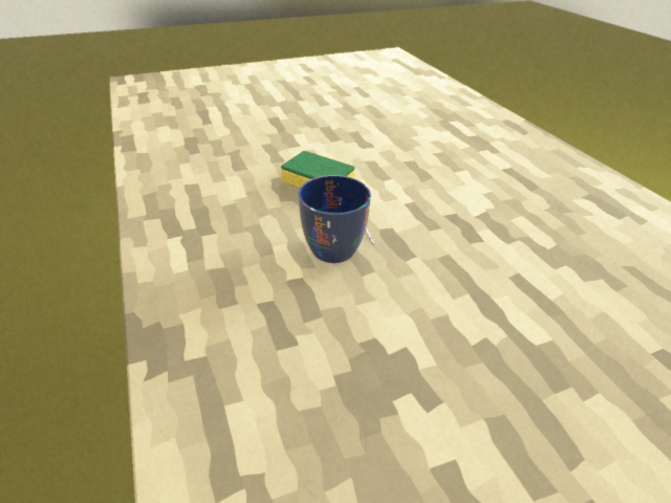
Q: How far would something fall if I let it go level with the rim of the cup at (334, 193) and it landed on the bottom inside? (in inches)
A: Approx. 2.9 inches.
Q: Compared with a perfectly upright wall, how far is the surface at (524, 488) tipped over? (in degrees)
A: Approx. 90°.
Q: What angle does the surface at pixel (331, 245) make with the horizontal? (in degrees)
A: Approx. 80°.
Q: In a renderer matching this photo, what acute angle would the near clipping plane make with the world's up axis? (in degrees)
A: Approx. 40°.
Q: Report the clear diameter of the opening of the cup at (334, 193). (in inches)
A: Approx. 2.9 inches.
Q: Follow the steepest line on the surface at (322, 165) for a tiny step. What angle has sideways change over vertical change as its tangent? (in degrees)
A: Approx. 90°.
